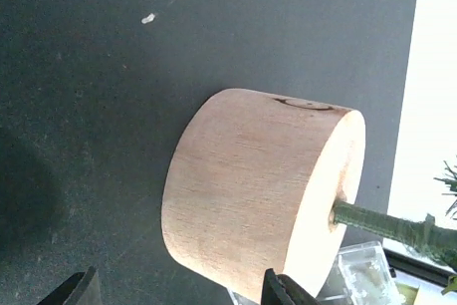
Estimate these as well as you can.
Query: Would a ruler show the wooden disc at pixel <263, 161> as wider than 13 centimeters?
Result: nope
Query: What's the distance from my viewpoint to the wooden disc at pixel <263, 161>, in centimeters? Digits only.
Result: 12.5
